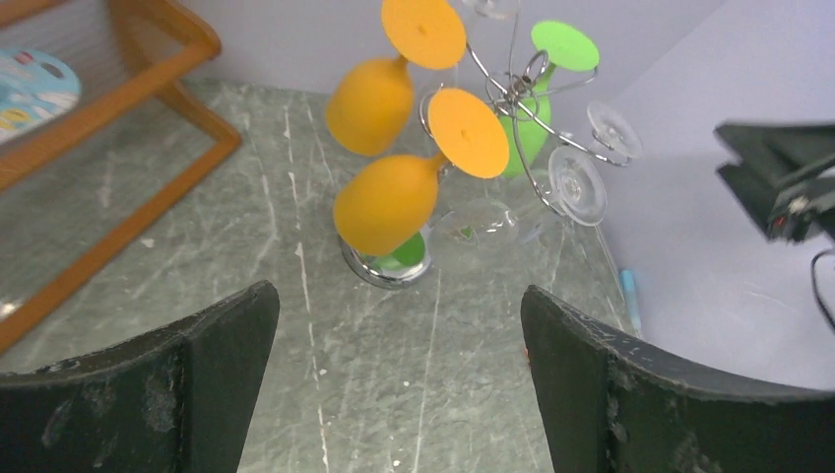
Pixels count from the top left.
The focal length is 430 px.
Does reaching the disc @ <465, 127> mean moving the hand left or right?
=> Right
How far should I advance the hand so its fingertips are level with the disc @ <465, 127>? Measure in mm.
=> 182mm
